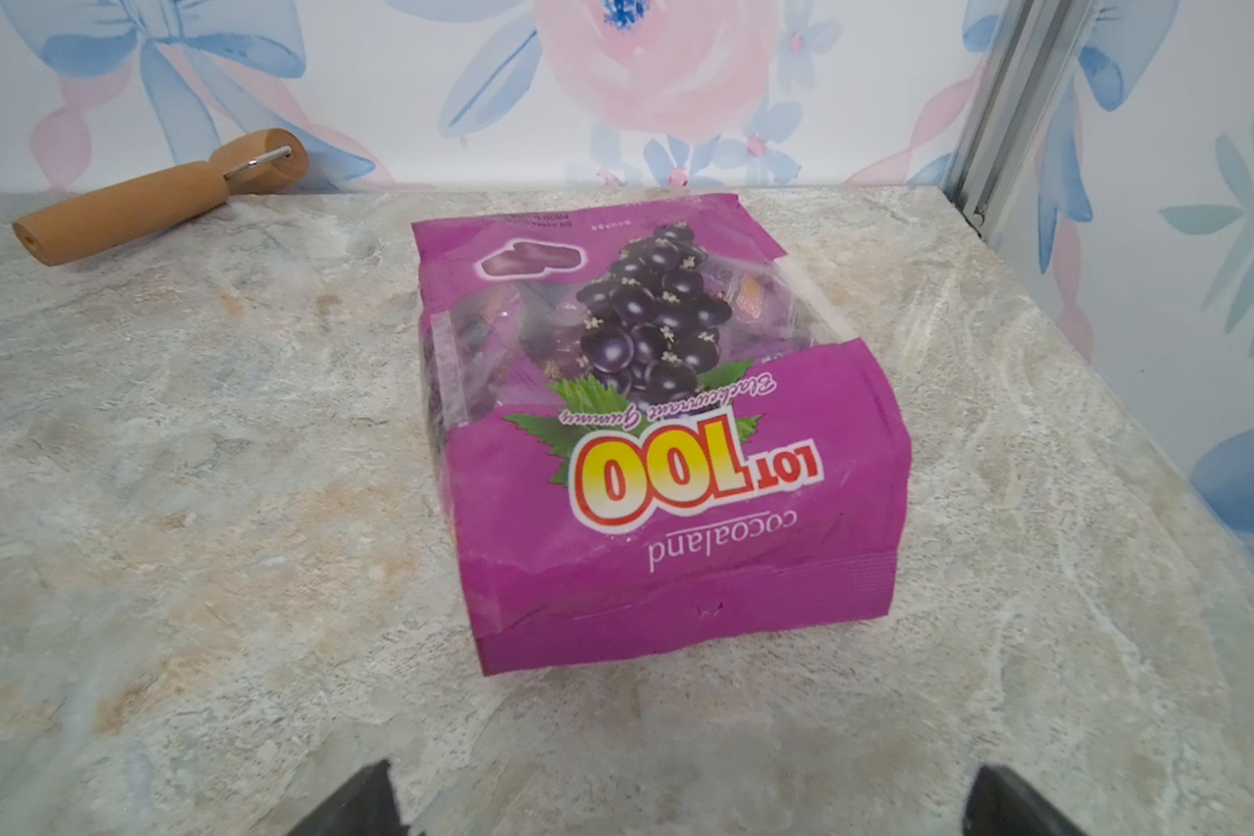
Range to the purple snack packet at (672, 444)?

17.1 centimetres

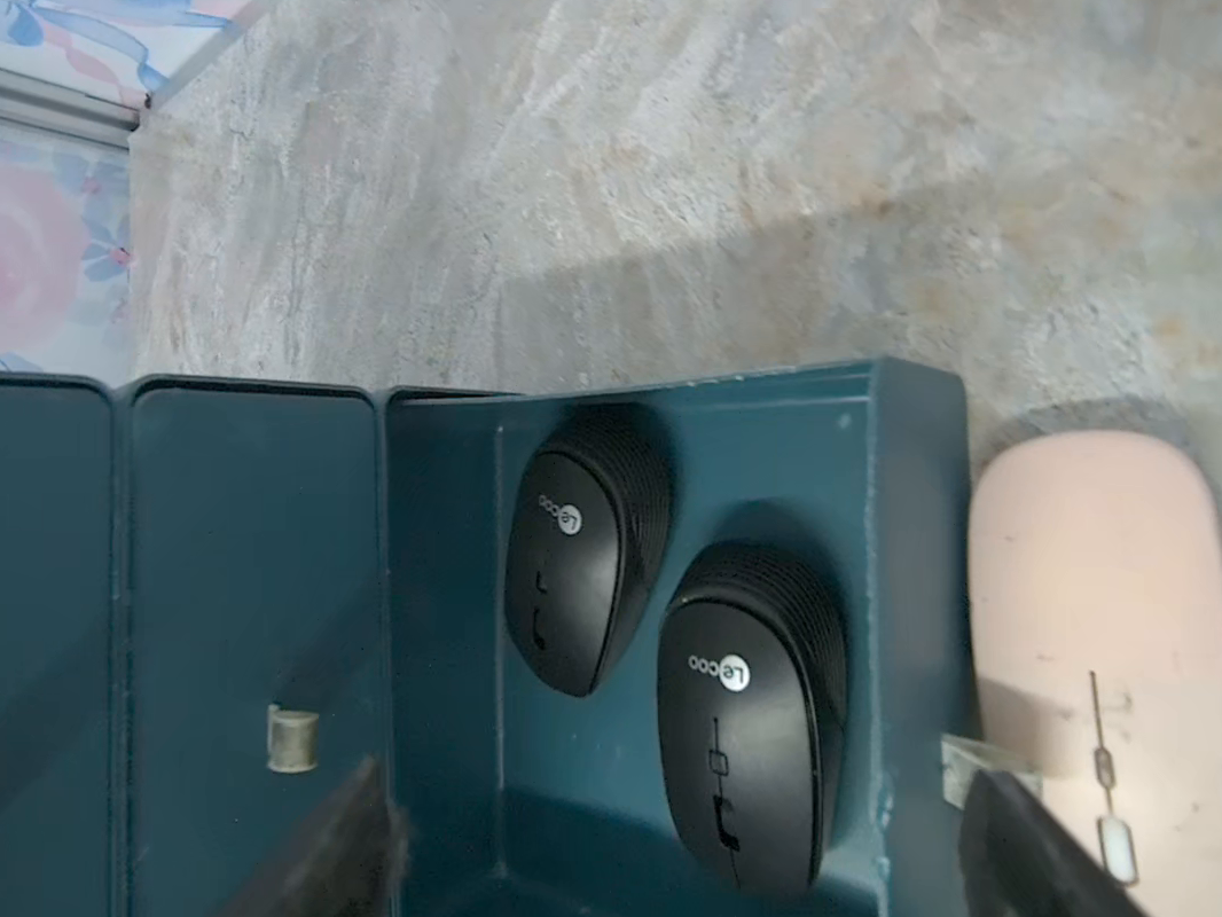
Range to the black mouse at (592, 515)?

26.8 centimetres

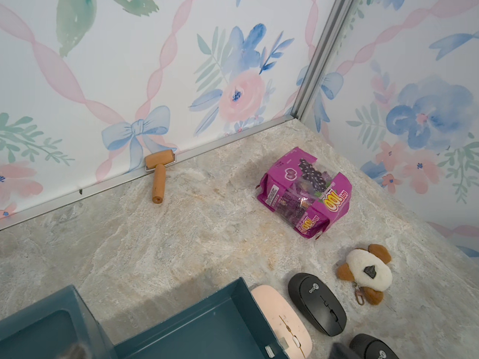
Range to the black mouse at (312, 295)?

38.8 centimetres

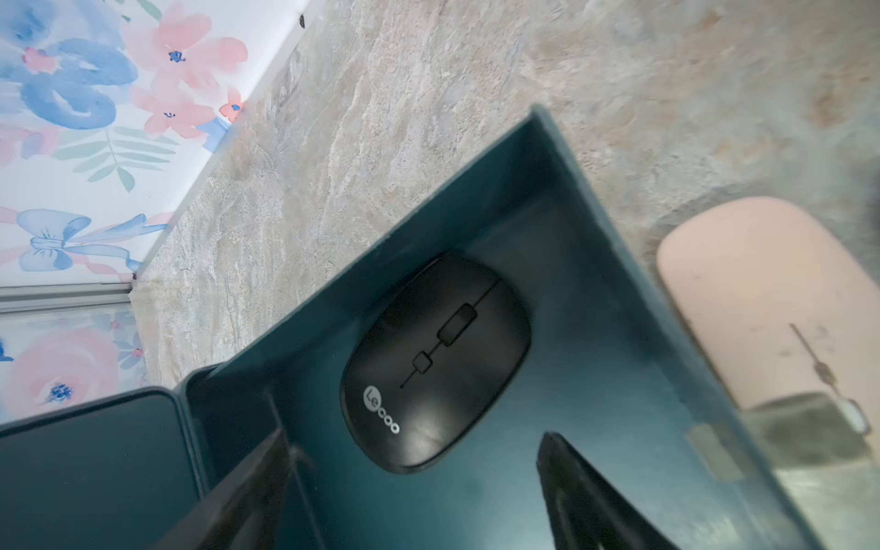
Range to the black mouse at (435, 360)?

12.9 centimetres

